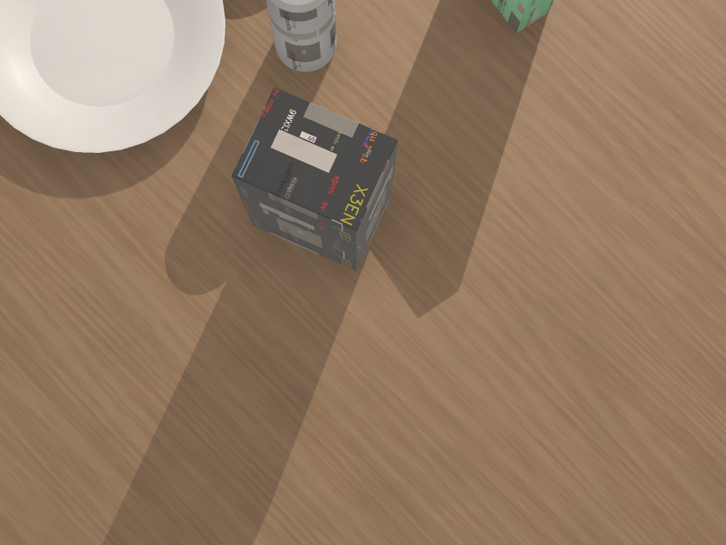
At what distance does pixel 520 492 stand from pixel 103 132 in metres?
0.456

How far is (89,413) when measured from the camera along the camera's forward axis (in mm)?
891

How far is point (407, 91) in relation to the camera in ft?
3.083

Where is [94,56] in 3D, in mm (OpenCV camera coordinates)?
(-232, -186, 939)

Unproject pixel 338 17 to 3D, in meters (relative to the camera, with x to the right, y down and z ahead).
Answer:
(-0.021, -0.222, 0.951)

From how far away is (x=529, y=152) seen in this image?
93.1 cm

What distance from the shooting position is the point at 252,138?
764 mm

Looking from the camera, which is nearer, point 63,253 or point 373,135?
point 373,135

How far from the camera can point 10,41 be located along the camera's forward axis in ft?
3.069

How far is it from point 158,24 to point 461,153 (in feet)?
0.936

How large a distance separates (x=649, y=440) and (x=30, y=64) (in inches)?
24.00

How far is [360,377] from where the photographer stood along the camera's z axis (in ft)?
2.943

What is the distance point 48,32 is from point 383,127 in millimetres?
301

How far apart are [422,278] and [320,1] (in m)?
0.244

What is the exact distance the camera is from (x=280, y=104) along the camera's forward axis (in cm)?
76.8

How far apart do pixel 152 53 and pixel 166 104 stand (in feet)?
0.172

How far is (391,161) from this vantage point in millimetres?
786

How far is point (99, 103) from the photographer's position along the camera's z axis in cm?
93.2

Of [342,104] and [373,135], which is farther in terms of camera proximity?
[342,104]

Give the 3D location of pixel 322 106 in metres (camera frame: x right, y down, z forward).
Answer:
(-0.035, -0.143, 0.937)
